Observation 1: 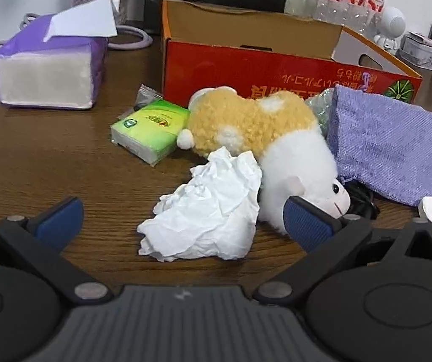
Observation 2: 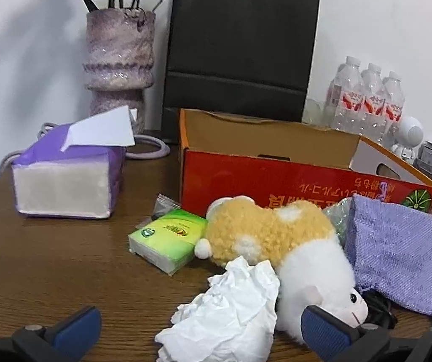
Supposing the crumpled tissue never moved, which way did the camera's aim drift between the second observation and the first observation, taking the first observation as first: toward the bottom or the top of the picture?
The top
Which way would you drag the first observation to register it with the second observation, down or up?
Down
